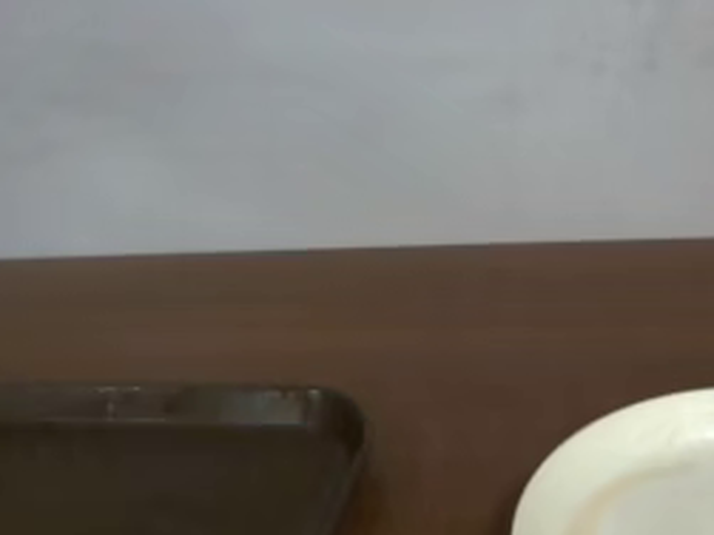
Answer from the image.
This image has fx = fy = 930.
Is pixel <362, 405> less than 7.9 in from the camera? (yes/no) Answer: no
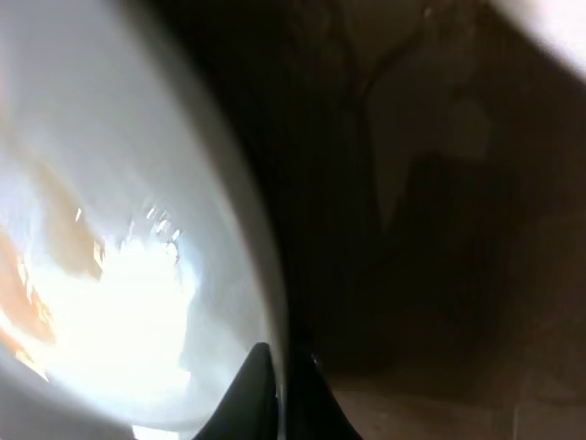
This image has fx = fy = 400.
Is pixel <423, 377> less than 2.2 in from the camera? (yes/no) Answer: no
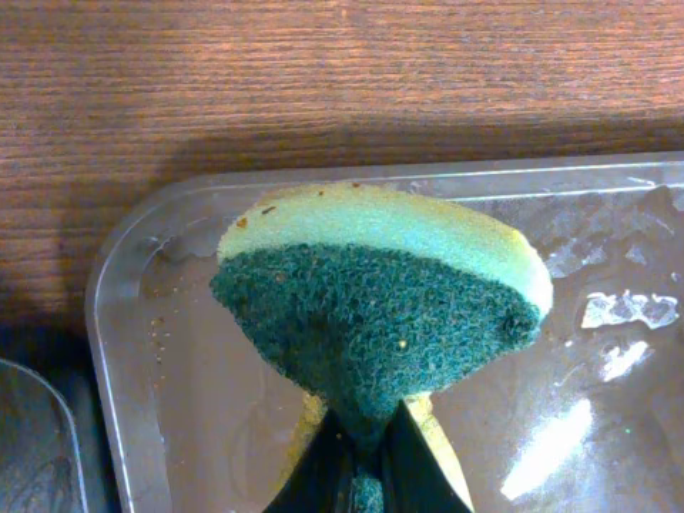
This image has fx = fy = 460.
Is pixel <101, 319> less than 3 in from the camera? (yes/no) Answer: no
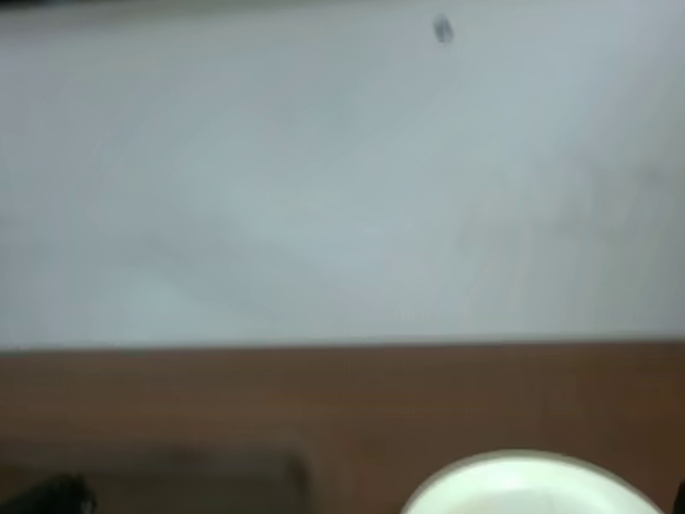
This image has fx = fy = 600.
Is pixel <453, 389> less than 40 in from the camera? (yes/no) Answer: yes
